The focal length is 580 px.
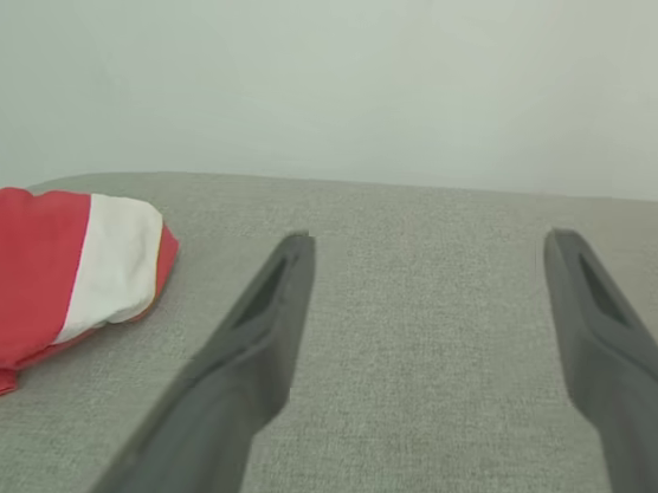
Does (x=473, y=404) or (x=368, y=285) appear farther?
(x=368, y=285)

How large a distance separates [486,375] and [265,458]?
10.2cm

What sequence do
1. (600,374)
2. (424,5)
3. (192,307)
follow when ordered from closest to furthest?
(600,374) → (192,307) → (424,5)

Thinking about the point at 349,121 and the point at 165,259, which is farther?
the point at 349,121

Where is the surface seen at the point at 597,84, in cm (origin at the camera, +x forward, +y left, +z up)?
(54.0, -26.9, 16.5)

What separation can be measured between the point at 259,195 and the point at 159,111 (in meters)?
0.240

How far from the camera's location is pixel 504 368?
260 millimetres

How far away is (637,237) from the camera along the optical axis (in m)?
0.365

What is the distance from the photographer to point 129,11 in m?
0.573

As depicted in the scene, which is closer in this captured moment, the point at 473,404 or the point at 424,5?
the point at 473,404

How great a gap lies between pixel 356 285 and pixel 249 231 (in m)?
0.097

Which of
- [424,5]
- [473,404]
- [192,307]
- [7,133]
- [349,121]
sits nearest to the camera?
[473,404]

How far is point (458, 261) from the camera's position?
13.36 inches

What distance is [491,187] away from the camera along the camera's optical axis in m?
0.604

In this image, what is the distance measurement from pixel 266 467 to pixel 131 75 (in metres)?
0.483

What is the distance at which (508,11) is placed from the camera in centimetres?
52.2

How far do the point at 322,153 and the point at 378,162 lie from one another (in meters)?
0.059

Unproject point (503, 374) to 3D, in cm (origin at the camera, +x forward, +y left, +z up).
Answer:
(25.7, -8.1, -5.9)

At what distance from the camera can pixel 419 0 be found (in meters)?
0.530

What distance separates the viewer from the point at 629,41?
51.7cm

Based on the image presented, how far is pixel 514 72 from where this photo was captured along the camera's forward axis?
54.7 cm

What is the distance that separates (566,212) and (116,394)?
31.0cm

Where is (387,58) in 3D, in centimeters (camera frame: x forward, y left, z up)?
(55.9, -5.8, 18.6)
